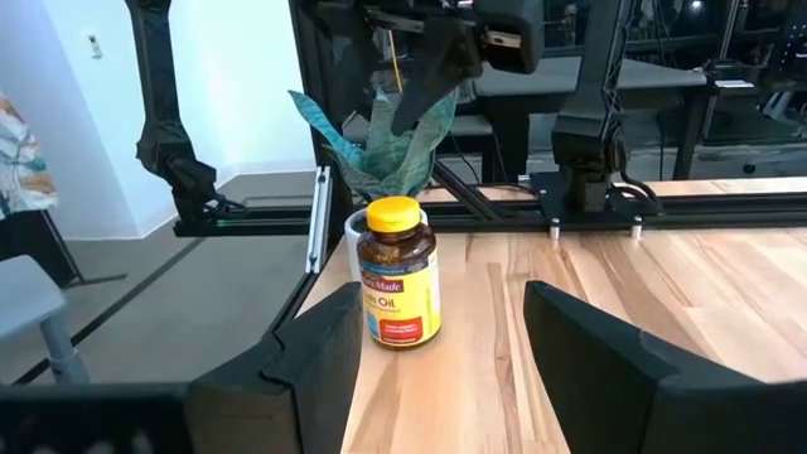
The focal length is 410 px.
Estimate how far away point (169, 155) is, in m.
0.572
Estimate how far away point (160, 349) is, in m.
1.662
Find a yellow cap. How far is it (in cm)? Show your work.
Position in the image: (394, 212)
Edge pixels: (367, 215), (420, 215)
Size in pixels = 420 - 367 = 53 px
Actual size ~ 4.4 cm
Depth = focal length * actual size / size in pixels = 410 * 4.4 / 53 = 34.0 cm
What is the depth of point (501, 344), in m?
0.376
